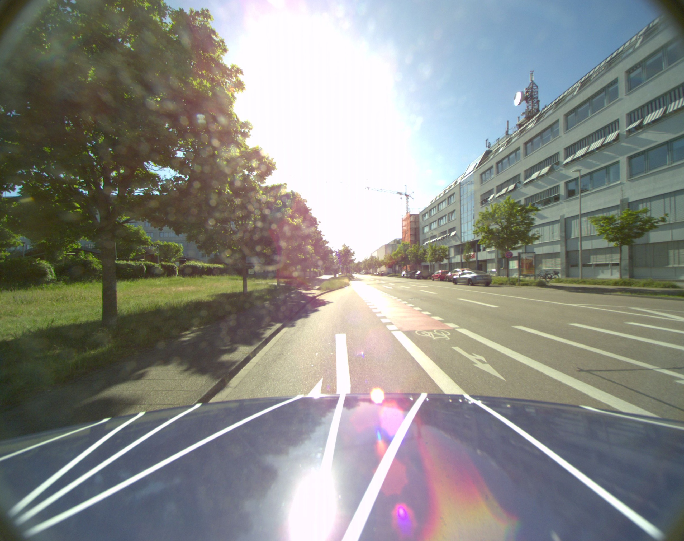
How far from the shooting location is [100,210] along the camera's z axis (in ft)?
18.3

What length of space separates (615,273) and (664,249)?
3771 millimetres

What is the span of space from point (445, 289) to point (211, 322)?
649 inches

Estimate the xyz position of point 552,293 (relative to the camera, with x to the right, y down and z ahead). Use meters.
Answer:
(13.31, 1.26, 15.29)

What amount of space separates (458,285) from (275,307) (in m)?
18.8

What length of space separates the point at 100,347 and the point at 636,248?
32385mm

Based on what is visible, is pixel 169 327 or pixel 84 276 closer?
pixel 169 327

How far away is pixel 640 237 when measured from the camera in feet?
62.4

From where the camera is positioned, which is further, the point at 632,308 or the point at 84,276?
the point at 84,276

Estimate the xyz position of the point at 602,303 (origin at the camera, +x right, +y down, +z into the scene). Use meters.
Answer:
(11.24, 1.32, 10.39)

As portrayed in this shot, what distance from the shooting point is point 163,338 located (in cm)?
571

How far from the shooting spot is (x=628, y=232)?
1639 cm

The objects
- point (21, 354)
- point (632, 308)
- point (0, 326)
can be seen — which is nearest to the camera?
point (21, 354)

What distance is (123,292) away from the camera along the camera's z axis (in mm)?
17511

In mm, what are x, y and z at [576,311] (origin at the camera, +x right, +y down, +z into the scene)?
(8410, 1368, 8649)

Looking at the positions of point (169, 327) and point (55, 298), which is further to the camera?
point (55, 298)

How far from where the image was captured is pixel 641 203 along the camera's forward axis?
18888 mm

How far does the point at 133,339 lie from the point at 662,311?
16337 millimetres

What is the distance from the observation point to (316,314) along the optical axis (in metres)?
9.98

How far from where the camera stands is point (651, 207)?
18.2m

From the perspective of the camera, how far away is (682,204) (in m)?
16.6

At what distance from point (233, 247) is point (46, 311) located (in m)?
7.60

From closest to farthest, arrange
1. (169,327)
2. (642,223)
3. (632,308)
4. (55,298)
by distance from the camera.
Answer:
(169,327), (632,308), (55,298), (642,223)
